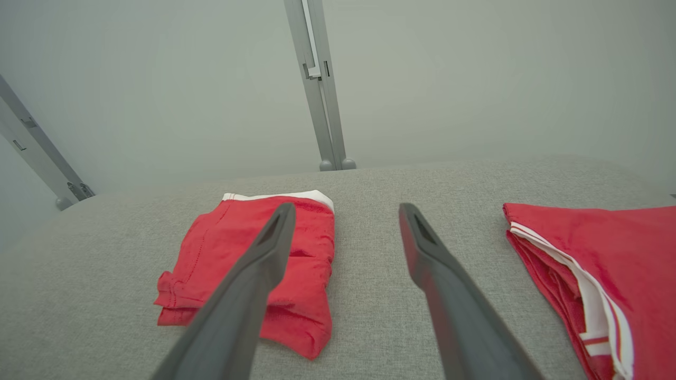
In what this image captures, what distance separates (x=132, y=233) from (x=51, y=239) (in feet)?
0.622

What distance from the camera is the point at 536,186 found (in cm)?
33.9

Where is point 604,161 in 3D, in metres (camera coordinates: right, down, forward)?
(0.410, -0.040, 0.382)

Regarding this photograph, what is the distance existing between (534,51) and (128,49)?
0.983 metres

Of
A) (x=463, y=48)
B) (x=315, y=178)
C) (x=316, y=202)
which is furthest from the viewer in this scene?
(x=463, y=48)

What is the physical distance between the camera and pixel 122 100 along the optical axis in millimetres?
756

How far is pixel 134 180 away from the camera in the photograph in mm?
938

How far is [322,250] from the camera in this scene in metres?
0.251

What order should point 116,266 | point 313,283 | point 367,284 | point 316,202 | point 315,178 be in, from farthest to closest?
point 315,178, point 116,266, point 316,202, point 367,284, point 313,283

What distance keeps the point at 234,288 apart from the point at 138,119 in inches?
37.56

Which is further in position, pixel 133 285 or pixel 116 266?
pixel 116 266

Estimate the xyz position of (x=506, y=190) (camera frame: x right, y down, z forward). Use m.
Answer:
(0.224, 0.003, 0.341)

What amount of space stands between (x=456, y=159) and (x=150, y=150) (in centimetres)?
95.0

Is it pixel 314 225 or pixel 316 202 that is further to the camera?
pixel 316 202

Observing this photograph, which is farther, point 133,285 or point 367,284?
point 133,285

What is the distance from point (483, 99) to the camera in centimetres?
60.9

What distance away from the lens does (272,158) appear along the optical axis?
794 mm

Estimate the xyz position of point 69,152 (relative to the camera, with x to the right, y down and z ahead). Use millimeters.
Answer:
(-975, -131, 912)

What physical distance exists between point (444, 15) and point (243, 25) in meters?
0.447

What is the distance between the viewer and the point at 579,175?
1.150ft

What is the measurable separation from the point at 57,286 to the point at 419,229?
47.0cm

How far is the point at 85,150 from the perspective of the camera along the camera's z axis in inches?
35.15

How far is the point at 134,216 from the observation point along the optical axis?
42.9 cm
